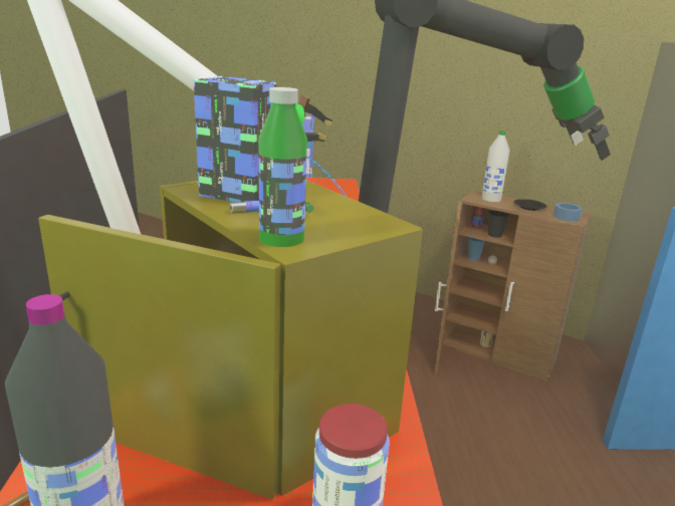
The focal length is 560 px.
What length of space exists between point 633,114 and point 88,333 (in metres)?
2.521

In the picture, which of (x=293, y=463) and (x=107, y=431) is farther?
(x=293, y=463)

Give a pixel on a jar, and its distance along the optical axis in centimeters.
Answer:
(351, 457), 59.6 centimeters

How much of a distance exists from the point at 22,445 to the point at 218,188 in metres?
0.388

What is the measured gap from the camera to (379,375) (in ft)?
2.478

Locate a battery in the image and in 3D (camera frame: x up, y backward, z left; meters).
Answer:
[244, 207], at (0.059, -0.726, 0.121)

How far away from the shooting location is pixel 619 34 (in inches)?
95.23

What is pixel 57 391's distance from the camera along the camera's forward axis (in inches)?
20.11

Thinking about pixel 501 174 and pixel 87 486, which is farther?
pixel 501 174

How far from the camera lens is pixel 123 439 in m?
0.771

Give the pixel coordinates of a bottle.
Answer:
[282,172]

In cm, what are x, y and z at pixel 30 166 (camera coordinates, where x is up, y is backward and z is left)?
(20.5, -131.4, 72.3)

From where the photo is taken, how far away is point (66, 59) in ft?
2.772

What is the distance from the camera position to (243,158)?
0.740 m

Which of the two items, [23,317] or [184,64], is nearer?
[184,64]

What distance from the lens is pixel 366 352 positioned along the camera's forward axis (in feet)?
2.364

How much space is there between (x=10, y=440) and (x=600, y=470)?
76.11 inches

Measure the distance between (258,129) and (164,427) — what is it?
0.410 metres

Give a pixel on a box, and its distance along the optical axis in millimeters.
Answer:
(230, 136), 736 millimeters

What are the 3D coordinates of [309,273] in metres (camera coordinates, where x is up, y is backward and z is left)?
(-0.023, -0.611, 0.030)

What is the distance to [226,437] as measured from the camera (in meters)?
0.694
